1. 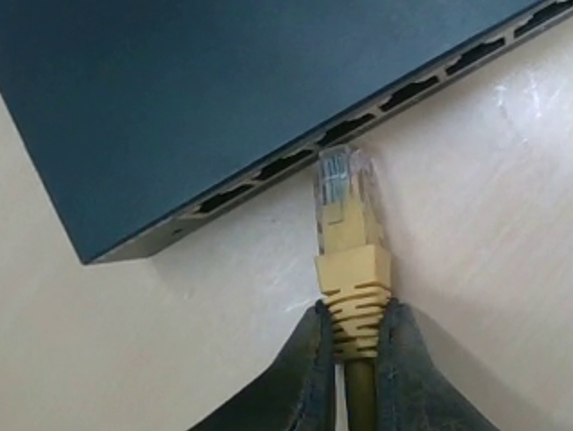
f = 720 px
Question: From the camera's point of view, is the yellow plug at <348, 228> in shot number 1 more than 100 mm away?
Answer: yes

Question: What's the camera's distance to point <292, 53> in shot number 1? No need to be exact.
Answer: 131 mm

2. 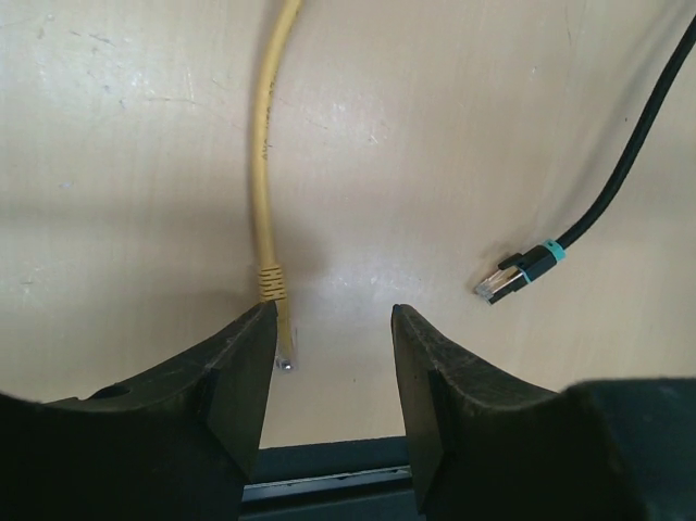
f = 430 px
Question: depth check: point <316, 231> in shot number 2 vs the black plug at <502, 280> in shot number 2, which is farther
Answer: the black plug at <502, 280> in shot number 2

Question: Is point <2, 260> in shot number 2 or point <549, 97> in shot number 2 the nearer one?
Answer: point <2, 260> in shot number 2

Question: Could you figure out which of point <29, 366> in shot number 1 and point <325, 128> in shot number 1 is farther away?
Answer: point <29, 366> in shot number 1

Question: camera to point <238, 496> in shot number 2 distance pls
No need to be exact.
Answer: 102 mm

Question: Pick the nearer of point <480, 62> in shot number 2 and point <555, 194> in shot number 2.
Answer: point <480, 62> in shot number 2

